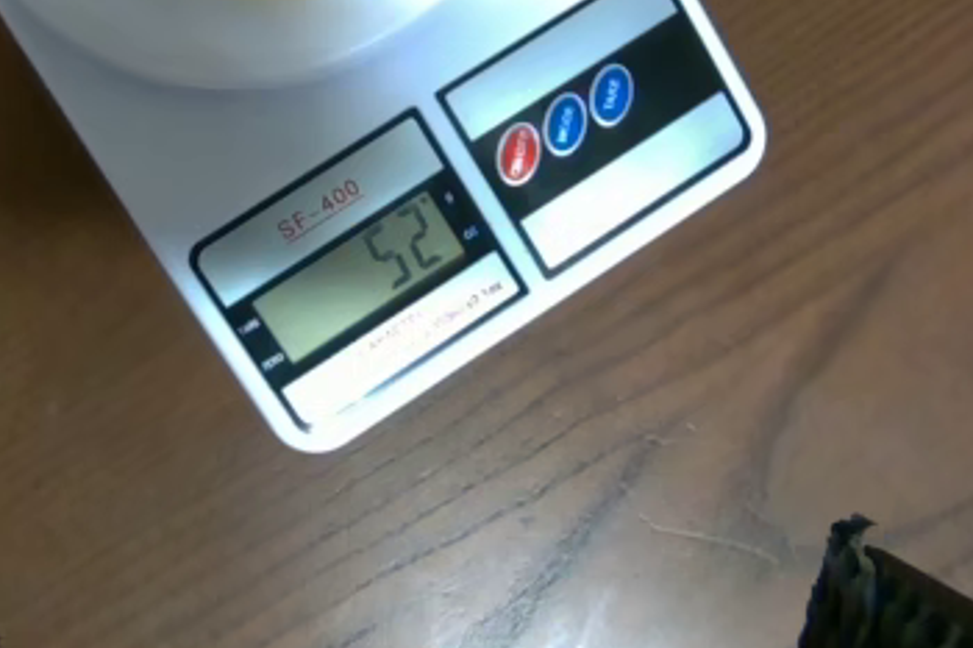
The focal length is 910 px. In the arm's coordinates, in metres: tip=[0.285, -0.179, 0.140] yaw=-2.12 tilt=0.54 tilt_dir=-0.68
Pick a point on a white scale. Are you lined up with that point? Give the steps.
White scale: at (379, 209)
Spot straight below the gripper: (355, 448)
Gap right in the picture: about 0.005 m
Gap up in the picture: about 0.061 m
Picture right, in the arm's axes = (cos(yaw), sin(yaw)) = (cos(-2.12), sin(-2.12)) = (-0.522, -0.853)
Picture up, in the arm's axes = (-sin(yaw), cos(yaw)) = (0.853, -0.522)
Move = gap right * picture right + gap up * picture up = 0.005 * (-0.522, -0.853) + 0.061 * (0.853, -0.522) = (0.049, -0.036) m
Goal = tip + move = (0.285, -0.179) + (0.049, -0.036) = (0.334, -0.215) m
Distance to move = sqrt(0.049^2 + (-0.036)^2) = 0.061 m
Lined up (within 0.02 m)? 0.061 >= 0.02, so no
